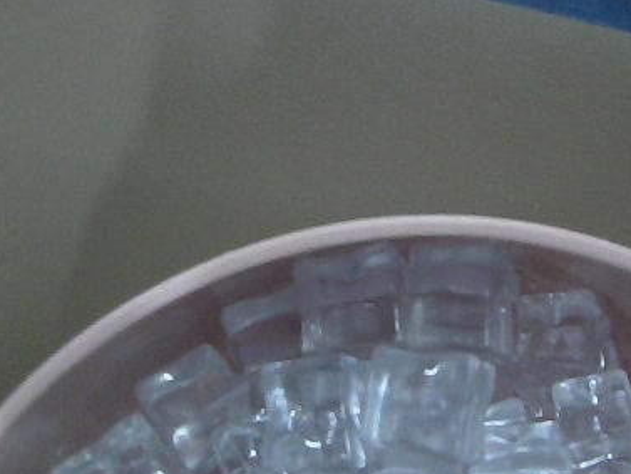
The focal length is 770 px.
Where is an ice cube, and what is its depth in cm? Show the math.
Location: (347, 292)
Edges: (298, 300), (395, 300)
Size in pixels = 395 - 298 = 97 px
Real size ~ 2.2 cm
Depth = focal length * real size / size in pixels = 770 * 2.2 / 97 = 17.5 cm
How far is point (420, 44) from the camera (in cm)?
23.1
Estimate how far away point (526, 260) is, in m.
0.174
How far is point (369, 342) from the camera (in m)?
0.173
